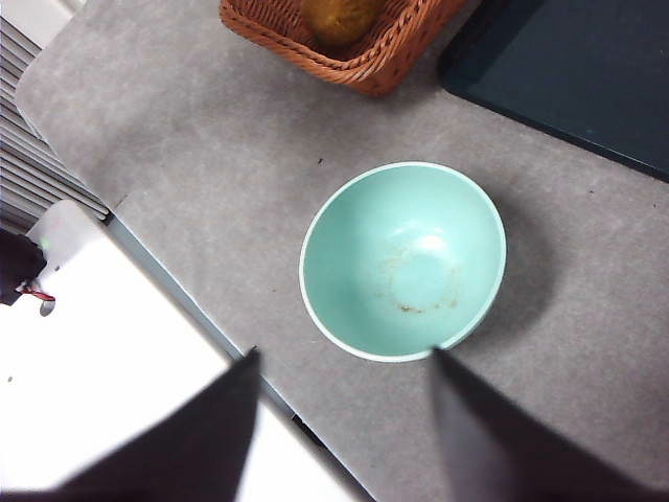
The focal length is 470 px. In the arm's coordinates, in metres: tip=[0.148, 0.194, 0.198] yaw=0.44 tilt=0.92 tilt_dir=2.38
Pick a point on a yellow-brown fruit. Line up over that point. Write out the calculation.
Yellow-brown fruit: pixel (340, 16)
Going straight down, the gripper lands at: (474, 432)
Offset right in the image: about -0.057 m
Offset up in the image: about 0.301 m
Image right, in the arm's axes = (cos(yaw), sin(yaw)) = (cos(0.44), sin(0.44)) = (0.905, 0.426)
Image up, in the arm's axes = (-sin(yaw), cos(yaw)) = (-0.426, 0.905)
Move = offset right * image right + offset up * image up = -0.057 * (0.905, 0.426) + 0.301 * (-0.426, 0.905) = (-0.180, 0.248) m
Target = tip + move = (0.148, 0.194) + (-0.180, 0.248) = (-0.032, 0.442) m
Distance to move = sqrt((-0.180)^2 + 0.248^2) = 0.306 m
Lined up before the move (within 0.02 m)? 0.306 >= 0.02, so no
